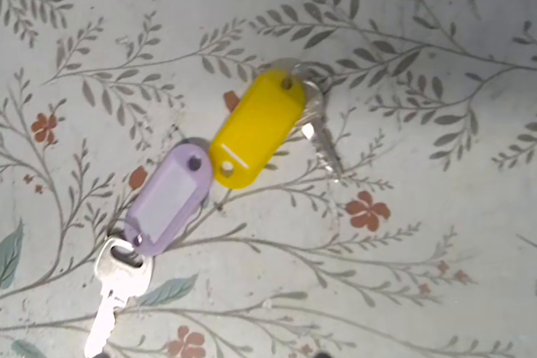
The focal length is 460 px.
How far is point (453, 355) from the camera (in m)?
0.169
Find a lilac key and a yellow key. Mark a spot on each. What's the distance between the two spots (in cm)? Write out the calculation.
Lilac key: pixel (169, 201), depth: about 18.6 cm
Yellow key: pixel (259, 124), depth: about 17.5 cm
Difference in the image plane: about 4.6 cm
Depth difference = 18.6 - 17.5 = 1.1 cm
Total distance = sqrt(difference in the image plane^2 + depth difference^2) = sqrt(4.6^2 + 1.1^2) = 4.7 cm
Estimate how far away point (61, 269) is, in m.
0.204
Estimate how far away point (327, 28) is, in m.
0.175
